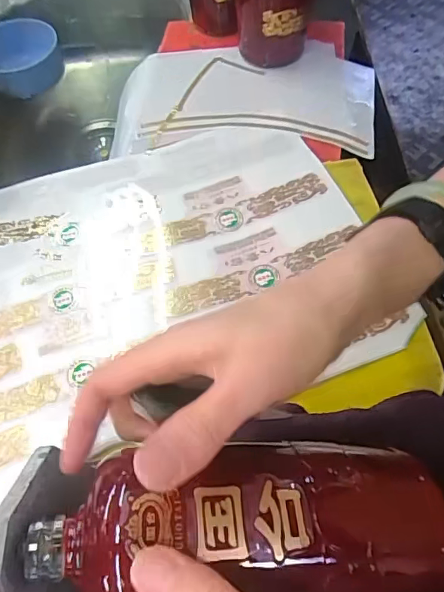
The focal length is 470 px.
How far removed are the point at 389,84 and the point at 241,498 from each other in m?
0.793

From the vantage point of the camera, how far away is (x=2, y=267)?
402 millimetres

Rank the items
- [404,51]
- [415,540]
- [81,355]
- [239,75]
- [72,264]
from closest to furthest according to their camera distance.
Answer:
[415,540]
[81,355]
[72,264]
[239,75]
[404,51]

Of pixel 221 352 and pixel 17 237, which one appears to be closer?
pixel 221 352

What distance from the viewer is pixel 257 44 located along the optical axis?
1.809 feet

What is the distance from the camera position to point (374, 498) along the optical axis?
0.236m

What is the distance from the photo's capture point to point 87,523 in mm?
212

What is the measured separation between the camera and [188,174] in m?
0.445

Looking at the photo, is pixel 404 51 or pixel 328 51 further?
pixel 404 51

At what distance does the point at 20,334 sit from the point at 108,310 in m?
0.073

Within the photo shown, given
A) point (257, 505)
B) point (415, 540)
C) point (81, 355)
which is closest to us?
point (257, 505)

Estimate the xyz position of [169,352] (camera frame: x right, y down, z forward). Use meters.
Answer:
(-0.025, 0.026, 0.219)

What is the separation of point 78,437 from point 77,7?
2.290 feet

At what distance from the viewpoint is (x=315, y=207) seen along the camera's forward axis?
42.0cm

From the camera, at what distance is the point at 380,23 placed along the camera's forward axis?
2.912 ft

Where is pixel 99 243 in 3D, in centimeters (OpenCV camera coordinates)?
(-11.0, -4.7, 41.3)

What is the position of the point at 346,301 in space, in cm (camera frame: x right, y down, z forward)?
(5.7, 0.2, 21.7)

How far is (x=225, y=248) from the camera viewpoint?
1.317 ft

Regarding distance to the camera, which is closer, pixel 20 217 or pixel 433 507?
pixel 433 507

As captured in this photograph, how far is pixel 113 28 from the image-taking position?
716 mm

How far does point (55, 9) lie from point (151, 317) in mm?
583

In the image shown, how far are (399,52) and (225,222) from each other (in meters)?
0.643
